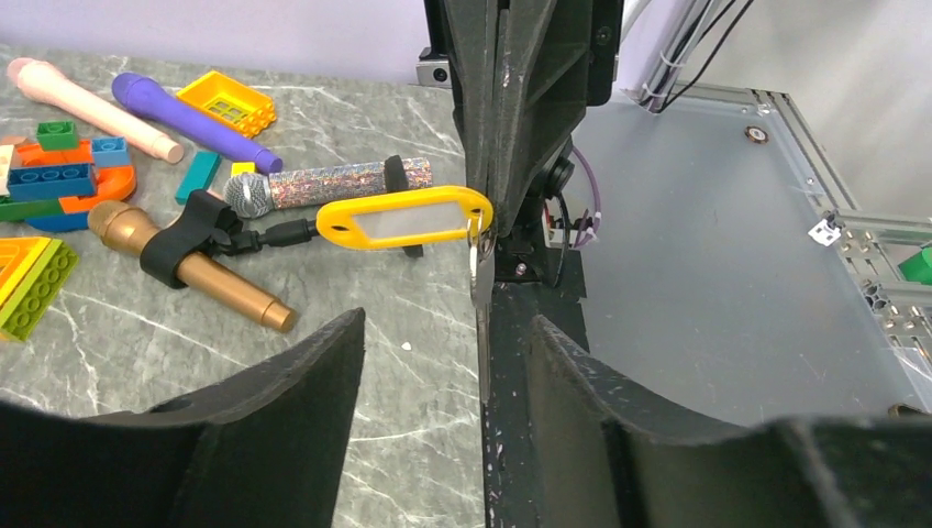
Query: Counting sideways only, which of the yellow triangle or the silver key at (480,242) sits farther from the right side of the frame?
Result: the yellow triangle
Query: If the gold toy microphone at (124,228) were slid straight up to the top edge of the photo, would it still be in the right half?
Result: no
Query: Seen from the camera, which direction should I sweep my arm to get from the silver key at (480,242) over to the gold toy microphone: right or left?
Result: left
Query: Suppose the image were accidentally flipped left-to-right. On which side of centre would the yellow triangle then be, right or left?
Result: right
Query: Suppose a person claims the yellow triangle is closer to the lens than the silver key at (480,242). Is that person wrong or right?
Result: wrong
